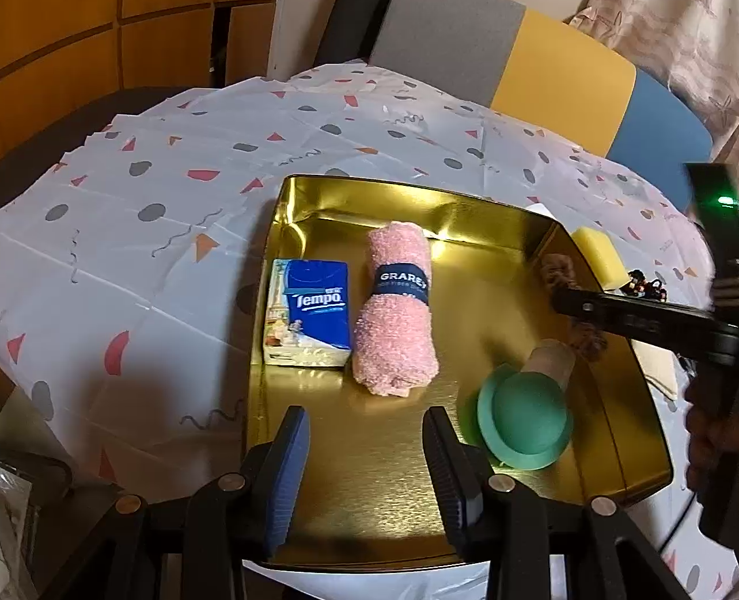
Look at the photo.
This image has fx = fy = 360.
Do you think the surface at x=572, y=301 or the surface at x=504, y=130 is closer to the camera? Tell me briefly.
Pretty sure it's the surface at x=572, y=301.
Range to the surface at x=579, y=526? Tell me briefly.
About 58 millimeters from the camera.
Find the distance between the surface at x=473, y=135 and the camera. Tell me briefly.
Somewhere near 575 millimeters.
Is the distance from the camera to the surface at x=582, y=76 smaller than the distance from the camera to the surface at x=189, y=443? True or false?
false
